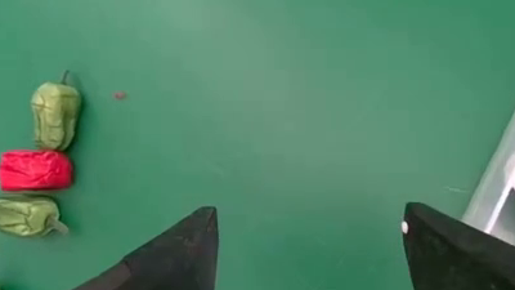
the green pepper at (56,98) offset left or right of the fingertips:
4.8 inches to the left
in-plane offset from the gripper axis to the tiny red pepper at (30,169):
5.2 inches to the left; 1.1 inches down
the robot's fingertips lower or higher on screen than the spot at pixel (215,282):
higher
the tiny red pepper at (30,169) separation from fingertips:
6.7 inches
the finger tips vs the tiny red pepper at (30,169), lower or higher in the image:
lower
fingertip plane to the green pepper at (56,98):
4.9 inches
